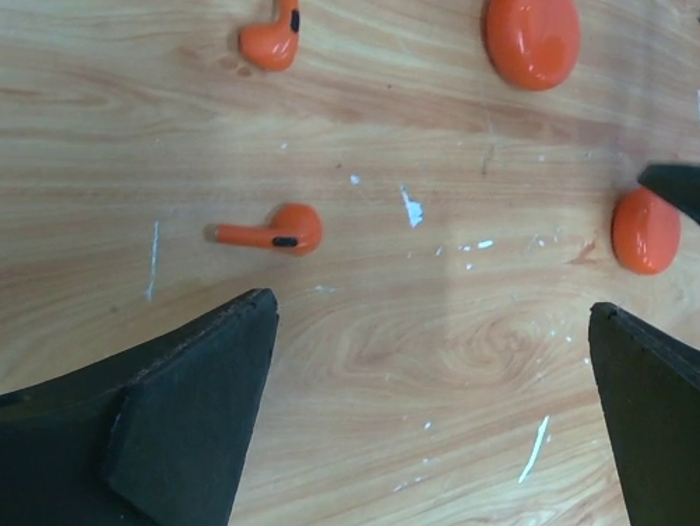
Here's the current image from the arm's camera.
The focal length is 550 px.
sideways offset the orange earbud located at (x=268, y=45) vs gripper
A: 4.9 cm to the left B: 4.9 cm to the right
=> A
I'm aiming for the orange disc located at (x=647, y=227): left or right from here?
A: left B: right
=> B
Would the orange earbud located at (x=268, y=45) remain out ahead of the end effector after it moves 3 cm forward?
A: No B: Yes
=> B
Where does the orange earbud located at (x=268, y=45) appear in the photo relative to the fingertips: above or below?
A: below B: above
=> B
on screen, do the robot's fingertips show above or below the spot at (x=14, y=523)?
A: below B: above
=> B
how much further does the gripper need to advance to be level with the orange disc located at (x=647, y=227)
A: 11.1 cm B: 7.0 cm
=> A
